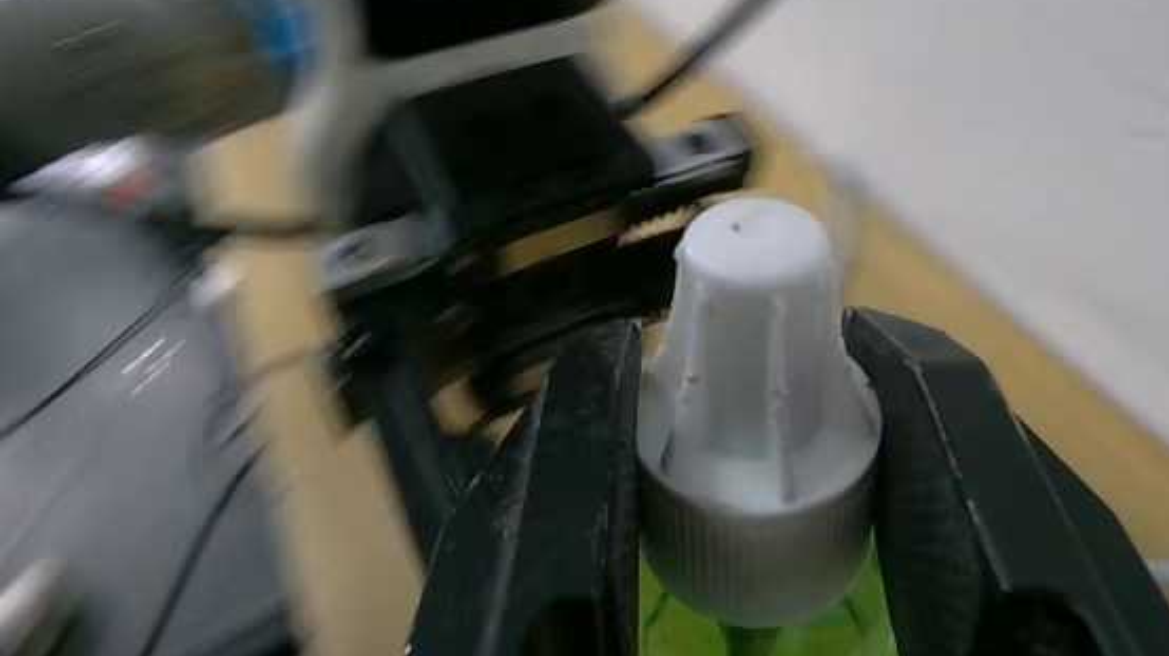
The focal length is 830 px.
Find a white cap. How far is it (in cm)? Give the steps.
Location: (756, 412)
Edges: (758, 199), (758, 625)
Size in pixels = 625 - 199 = 426 px
Physical size ~ 4.2 cm
Depth = focal length * physical size / size in pixels = 830 * 4.2 / 426 = 8.2 cm
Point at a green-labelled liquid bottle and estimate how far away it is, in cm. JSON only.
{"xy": [729, 541], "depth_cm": 7.8}
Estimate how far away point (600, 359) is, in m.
0.083
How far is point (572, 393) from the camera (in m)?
0.077
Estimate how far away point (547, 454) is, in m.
0.070
